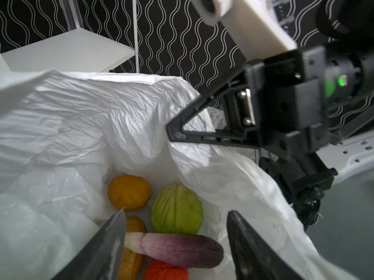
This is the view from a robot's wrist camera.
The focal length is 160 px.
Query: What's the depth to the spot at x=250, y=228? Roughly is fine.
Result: About 9 centimeters
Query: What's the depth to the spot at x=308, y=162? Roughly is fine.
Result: About 31 centimeters
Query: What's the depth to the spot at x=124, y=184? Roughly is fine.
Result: About 31 centimeters
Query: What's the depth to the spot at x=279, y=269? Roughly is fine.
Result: About 7 centimeters
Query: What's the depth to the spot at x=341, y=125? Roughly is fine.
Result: About 56 centimeters
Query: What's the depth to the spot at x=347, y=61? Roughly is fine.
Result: About 13 centimeters
